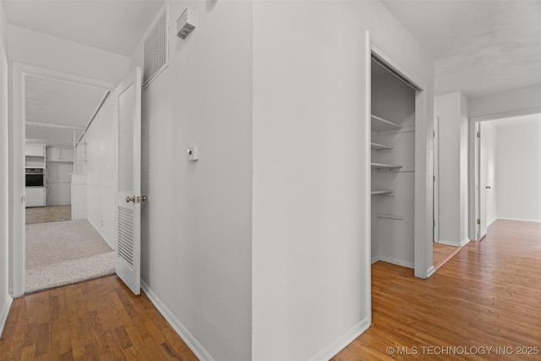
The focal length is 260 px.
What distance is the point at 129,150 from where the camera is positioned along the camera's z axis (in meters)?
2.55

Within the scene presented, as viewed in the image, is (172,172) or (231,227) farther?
(172,172)

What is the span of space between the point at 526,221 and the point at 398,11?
23.7 ft

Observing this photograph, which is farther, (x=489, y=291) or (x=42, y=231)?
(x=42, y=231)

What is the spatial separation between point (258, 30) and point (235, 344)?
1540 millimetres

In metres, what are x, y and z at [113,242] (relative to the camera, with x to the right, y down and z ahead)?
(-2.39, 0.94, 3.97)

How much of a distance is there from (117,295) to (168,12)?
2525mm

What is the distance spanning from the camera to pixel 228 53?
4.50 feet

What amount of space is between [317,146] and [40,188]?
460 inches

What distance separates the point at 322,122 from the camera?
1570 mm

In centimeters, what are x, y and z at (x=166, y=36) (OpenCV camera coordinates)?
(-85, -117, 212)

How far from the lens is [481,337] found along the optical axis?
1803mm

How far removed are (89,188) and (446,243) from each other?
25.3ft

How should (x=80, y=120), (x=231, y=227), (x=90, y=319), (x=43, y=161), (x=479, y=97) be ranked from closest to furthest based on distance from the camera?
(x=231, y=227) → (x=90, y=319) → (x=479, y=97) → (x=80, y=120) → (x=43, y=161)

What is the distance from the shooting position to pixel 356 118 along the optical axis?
6.07 ft

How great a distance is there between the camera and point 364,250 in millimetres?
1914

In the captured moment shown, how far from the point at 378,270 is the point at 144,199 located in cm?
270

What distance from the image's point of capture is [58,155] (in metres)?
10.1

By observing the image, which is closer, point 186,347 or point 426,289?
point 186,347

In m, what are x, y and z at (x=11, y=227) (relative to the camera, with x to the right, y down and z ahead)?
(-2.38, 0.43, 2.39)

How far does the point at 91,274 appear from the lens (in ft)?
9.58

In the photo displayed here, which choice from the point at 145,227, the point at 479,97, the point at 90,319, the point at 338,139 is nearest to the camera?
the point at 338,139

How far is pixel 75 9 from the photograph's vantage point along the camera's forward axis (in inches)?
86.9
